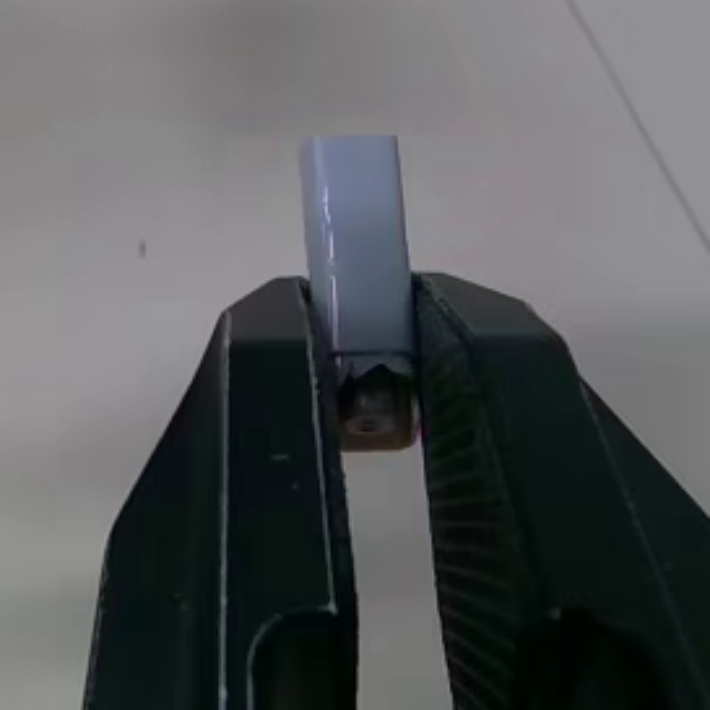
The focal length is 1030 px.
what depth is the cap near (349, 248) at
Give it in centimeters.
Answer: 9.6 centimeters
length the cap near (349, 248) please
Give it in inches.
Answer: 1.2 inches
